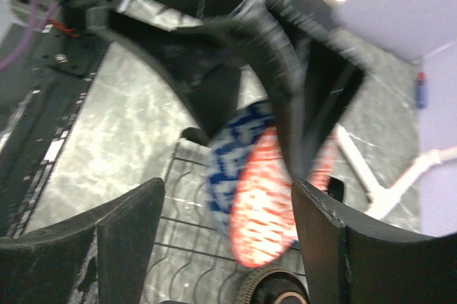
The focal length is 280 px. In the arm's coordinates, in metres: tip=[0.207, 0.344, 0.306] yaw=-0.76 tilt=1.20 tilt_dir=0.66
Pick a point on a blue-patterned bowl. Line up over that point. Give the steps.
Blue-patterned bowl: pixel (234, 140)
Going straight down, the gripper lands at: (228, 185)
Offset right in the image ≈ -0.002 m
Offset up in the image ≈ 0.018 m
Image right, in the arm's axes = (cos(yaw), sin(yaw)) = (cos(-0.76), sin(-0.76)) = (0.725, -0.689)
Image up, in the arm's axes = (-sin(yaw), cos(yaw)) = (0.689, 0.725)
Move = offset right * image right + offset up * image up = -0.002 * (0.725, -0.689) + 0.018 * (0.689, 0.725) = (0.011, 0.014) m
New position = tip + move = (0.207, 0.344) + (0.011, 0.014) = (0.218, 0.358) m
Length of the move = sqrt(0.011^2 + 0.014^2) = 0.018 m
Lined up already (within 0.02 m)? 0.018 < 0.02, so yes
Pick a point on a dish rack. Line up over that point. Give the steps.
Dish rack: pixel (195, 275)
Going straight down, the gripper lands at: (228, 185)
Offset right in the image ≈ 0.049 m, after correcting for the viewing angle (in raw pixels, the point is left of the landing spot)
Offset up in the image ≈ -0.082 m
Image right, in the arm's axes = (cos(yaw), sin(yaw)) = (cos(-0.76), sin(-0.76)) = (0.725, -0.689)
Image up, in the arm's axes = (-sin(yaw), cos(yaw)) = (0.689, 0.725)
Move = offset right * image right + offset up * image up = 0.049 * (0.725, -0.689) + (-0.082) * (0.689, 0.725) = (-0.021, -0.093) m
New position = tip + move = (0.207, 0.344) + (-0.021, -0.093) = (0.186, 0.251) m
Length of the move = sqrt((-0.021)^2 + (-0.093)^2) = 0.095 m
Lined up already (within 0.02 m)? 0.095 >= 0.02, so no
